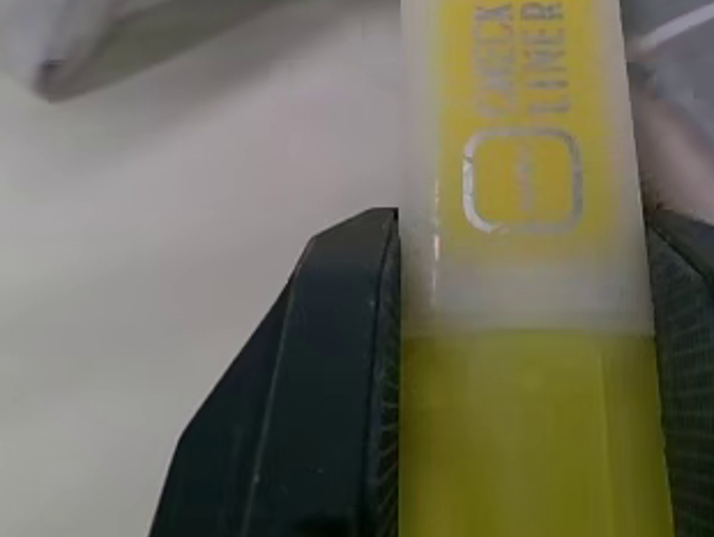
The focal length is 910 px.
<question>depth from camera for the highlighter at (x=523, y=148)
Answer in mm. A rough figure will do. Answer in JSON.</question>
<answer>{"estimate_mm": 92}</answer>
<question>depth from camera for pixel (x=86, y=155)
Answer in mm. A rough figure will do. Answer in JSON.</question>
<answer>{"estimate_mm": 147}</answer>
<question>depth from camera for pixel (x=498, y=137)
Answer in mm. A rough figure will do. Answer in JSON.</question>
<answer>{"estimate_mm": 93}</answer>
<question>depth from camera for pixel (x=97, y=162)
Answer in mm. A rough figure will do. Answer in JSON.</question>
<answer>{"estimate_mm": 146}</answer>
